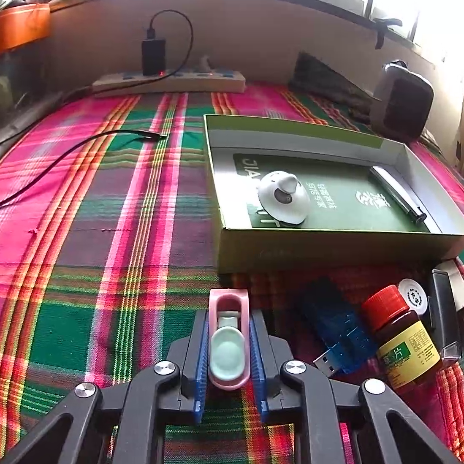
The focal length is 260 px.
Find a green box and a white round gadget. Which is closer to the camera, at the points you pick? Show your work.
Green box: at (354, 223), depth ≈ 18.9 cm
White round gadget: at (283, 196), depth ≈ 16.5 cm
Comparison: 16.5 < 18.9
Answer: white round gadget
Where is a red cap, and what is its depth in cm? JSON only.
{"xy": [384, 305], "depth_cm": 11.6}
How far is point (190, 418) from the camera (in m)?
0.066
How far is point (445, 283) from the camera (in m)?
0.129
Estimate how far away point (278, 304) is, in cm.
14.0
